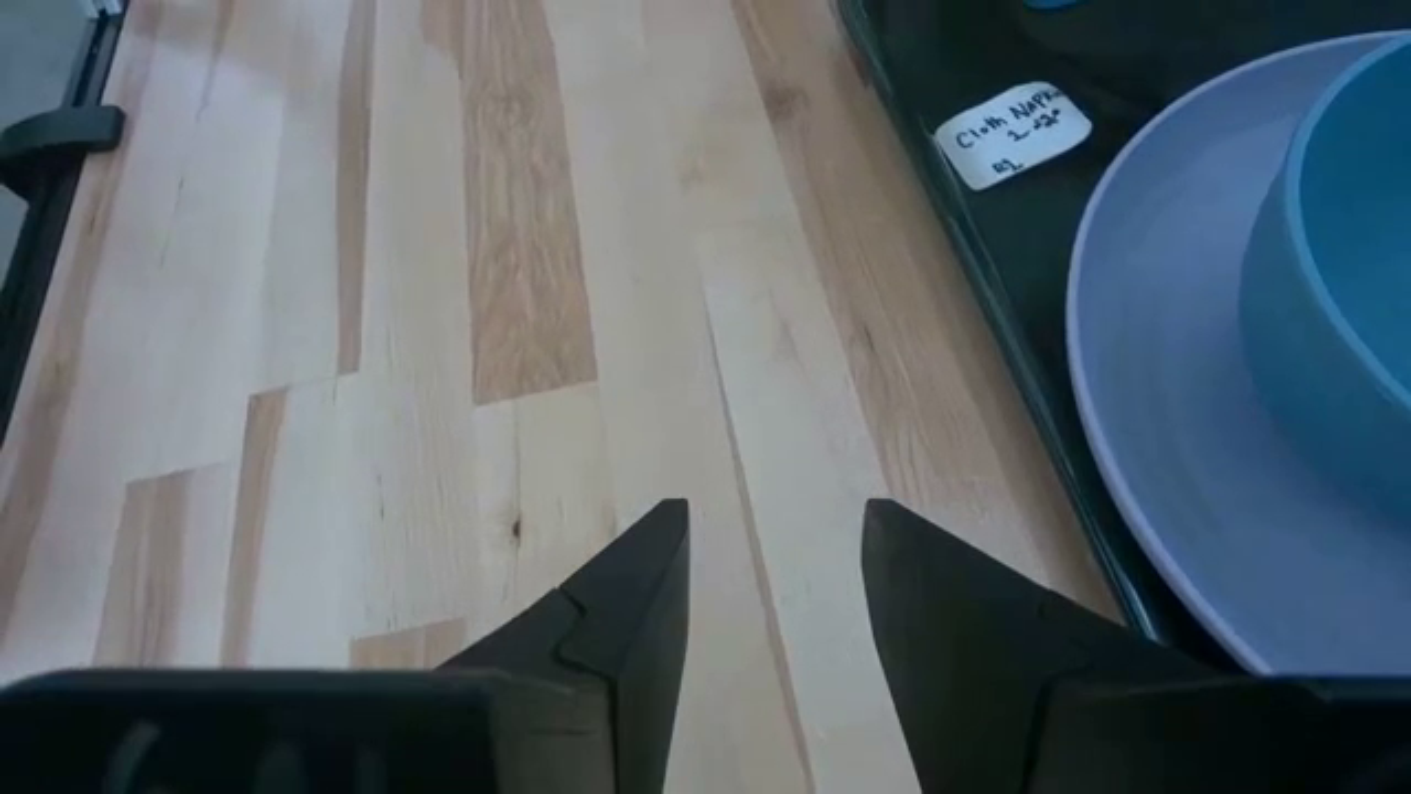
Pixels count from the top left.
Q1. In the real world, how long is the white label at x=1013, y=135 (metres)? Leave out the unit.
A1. 0.05

